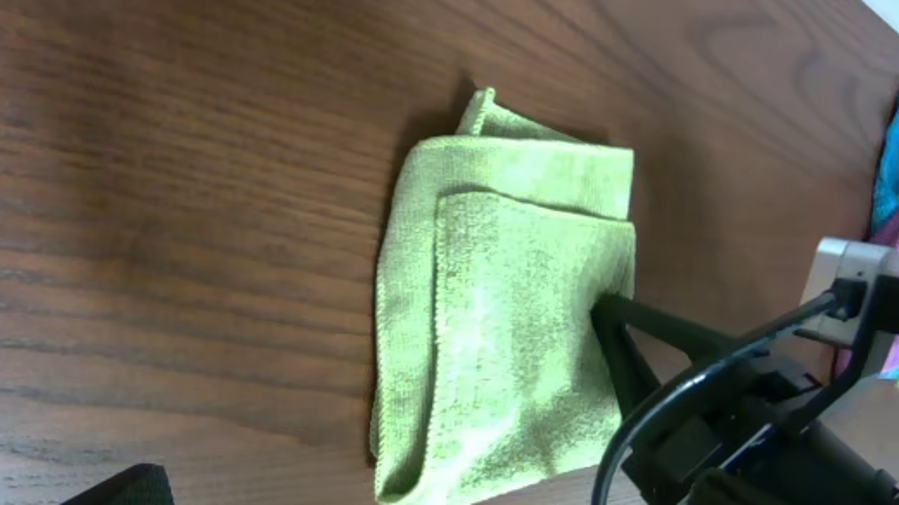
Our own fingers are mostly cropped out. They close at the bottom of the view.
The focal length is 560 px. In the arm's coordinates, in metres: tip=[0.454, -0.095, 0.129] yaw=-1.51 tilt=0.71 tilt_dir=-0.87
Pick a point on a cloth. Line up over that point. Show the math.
Cloth: pixel (509, 237)
Where the gripper would land: (211, 368)
Offset right in the picture ≈ 0.129 m
Offset up in the picture ≈ 0.052 m
Picture right, in the arm's axes = (cos(yaw), sin(yaw)) = (cos(-1.51), sin(-1.51)) = (0.061, -0.998)
Picture up, in the arm's axes = (-sin(yaw), cos(yaw)) = (0.998, 0.061)
Move = offset right × picture right + offset up × picture up = 0.129 × (0.061, -0.998) + 0.052 × (0.998, 0.061) = (0.060, -0.126) m
Goal = tip + move = (0.454, -0.095) + (0.060, -0.126) = (0.514, -0.221) m
Length of the move = √(0.060² + (-0.126)²) = 0.140 m
Lined up to begin with (within 0.02 m)? 0.140 ≥ 0.02, so no
